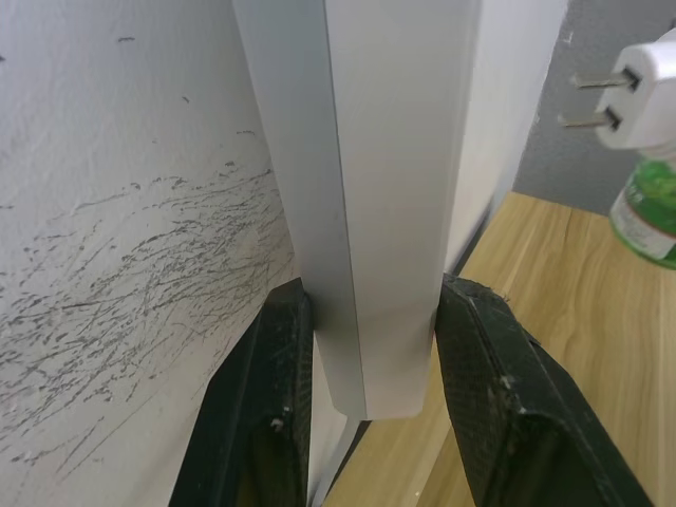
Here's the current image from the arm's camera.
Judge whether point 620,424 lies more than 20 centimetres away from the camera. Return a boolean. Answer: true
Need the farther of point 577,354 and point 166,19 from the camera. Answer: point 577,354
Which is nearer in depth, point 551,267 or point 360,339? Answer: point 360,339
